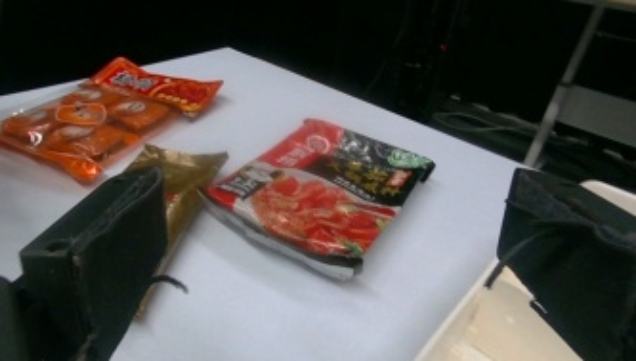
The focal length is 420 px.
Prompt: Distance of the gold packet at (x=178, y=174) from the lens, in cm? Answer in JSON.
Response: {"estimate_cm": 38.0}

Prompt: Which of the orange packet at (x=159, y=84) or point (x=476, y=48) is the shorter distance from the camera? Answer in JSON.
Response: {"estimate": "orange packet at (x=159, y=84)"}

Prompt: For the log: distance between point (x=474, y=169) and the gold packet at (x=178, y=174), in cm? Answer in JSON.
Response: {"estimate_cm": 32.8}

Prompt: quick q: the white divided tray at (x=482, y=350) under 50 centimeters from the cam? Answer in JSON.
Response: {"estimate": true}

